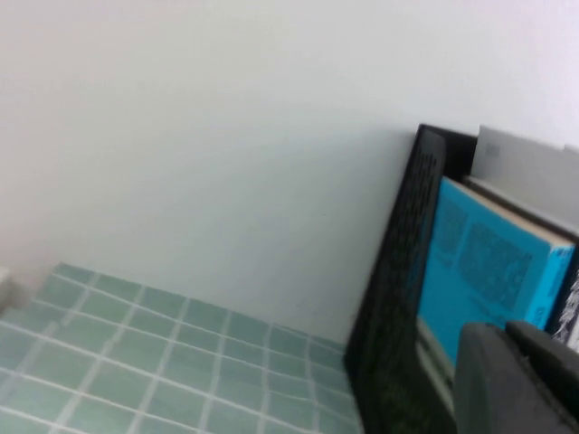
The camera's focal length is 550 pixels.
What's the range from the camera to the light-blue book at 484,272 (cm)? A rough figure will do. approximately 38 cm
Find the distance between the light-blue book at 484,272 and point 482,338. Use cm. A rough figure will do. approximately 29 cm
Work out how far point 482,338 is from the camera's viewpoint. Use cm. A rough figure will do. approximately 10 cm
Who's closer to the camera, point 418,331 or point 516,209? point 516,209
